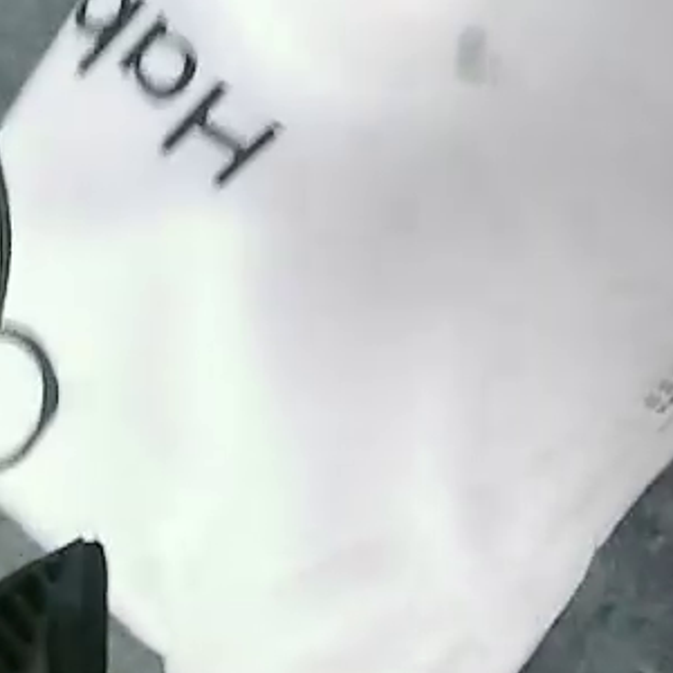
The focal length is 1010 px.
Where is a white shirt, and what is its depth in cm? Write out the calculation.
Pixel: (411, 369)
Edges: (29, 78), (648, 483)
Apparent size = sqrt((648 - 29)^2 + (483 - 78)^2) = 740 px
True size ≈ 16.0 cm
Depth = focal length * true size / apparent size = 1010 * 16.0 / 740 = 21.8 cm
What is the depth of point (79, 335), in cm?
22.5
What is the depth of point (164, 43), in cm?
22.2
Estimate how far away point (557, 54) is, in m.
0.202
